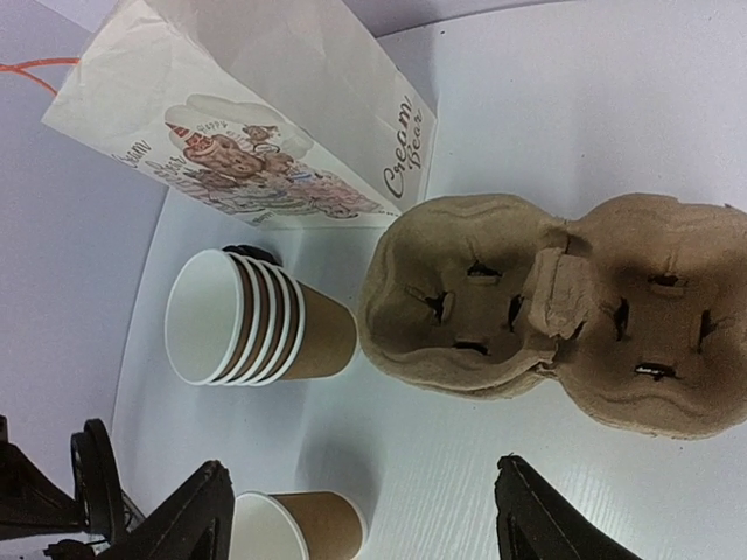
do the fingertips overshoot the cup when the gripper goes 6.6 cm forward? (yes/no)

no

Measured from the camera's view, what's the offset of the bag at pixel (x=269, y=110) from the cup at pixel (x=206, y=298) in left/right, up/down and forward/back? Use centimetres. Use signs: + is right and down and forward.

[5.2, -10.4, -4.7]

